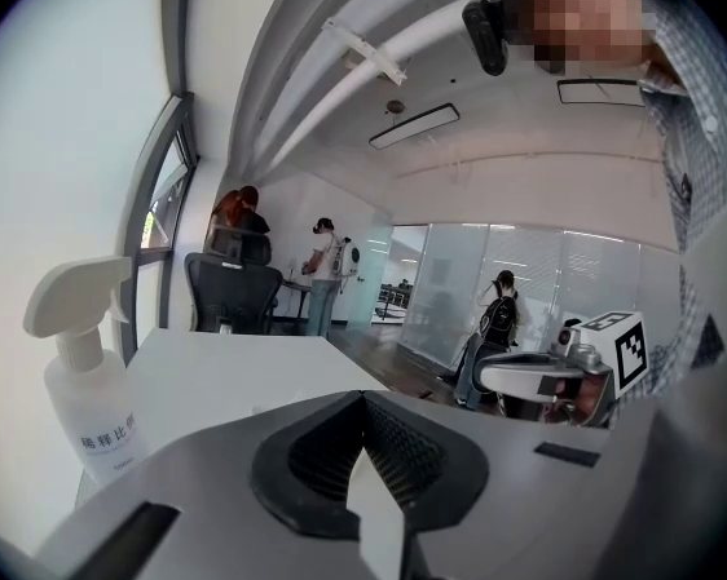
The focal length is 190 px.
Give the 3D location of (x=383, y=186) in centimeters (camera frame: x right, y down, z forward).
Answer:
(41.9, -217.9, 382.7)

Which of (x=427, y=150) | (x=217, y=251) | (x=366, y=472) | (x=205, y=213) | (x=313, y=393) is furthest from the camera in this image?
(x=427, y=150)

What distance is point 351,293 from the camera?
12.059 ft

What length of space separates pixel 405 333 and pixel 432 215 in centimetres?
227.1

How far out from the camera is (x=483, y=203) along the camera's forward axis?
271.7cm

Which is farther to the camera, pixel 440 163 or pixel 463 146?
pixel 440 163

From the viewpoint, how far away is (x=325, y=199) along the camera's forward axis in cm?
311.6

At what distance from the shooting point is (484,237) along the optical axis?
271.4 cm

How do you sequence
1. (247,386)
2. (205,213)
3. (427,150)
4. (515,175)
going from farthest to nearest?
1. (427,150)
2. (515,175)
3. (205,213)
4. (247,386)

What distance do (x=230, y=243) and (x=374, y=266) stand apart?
10.675 feet

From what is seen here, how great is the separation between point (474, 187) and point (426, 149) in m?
1.050

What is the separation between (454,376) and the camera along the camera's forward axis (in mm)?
2325

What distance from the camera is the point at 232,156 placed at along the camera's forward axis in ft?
5.477

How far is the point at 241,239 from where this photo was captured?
80.6cm

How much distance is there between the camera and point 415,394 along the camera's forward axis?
1.845m

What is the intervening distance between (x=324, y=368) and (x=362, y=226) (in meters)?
3.420

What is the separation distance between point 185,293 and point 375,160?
12.623 ft

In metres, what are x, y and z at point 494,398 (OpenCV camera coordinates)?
(1.483, 1.220, 1.779)

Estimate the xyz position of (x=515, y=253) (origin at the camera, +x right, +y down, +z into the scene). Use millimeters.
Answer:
(2158, -529, 2351)

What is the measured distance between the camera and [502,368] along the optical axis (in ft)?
0.518

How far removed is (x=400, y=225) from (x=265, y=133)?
313.7cm

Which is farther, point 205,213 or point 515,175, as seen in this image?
point 515,175

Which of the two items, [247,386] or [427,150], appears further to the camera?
[427,150]
